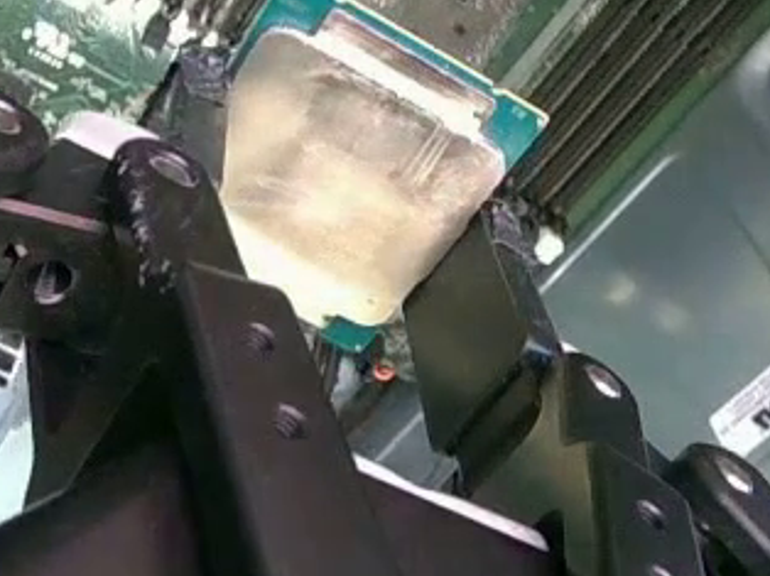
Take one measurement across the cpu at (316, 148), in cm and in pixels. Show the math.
Physical size ≈ 4.1 cm
Edges: (230, 94), (456, 236)
Apparent size = √((456 − 230)² + (236 − 94)²) = 267 px
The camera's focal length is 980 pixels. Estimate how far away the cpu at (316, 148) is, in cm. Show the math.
Distance from the camera = focal length × physical size / apparent size = 980 × 4.1 / 267 = 15.0 cm
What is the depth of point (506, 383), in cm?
12.6
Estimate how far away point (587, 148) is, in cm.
31.6
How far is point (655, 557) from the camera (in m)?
0.088
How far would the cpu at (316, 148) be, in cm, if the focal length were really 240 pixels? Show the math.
Distance from the camera = focal length × physical size / apparent size = 240 × 4.1 / 267 = 3.7 cm
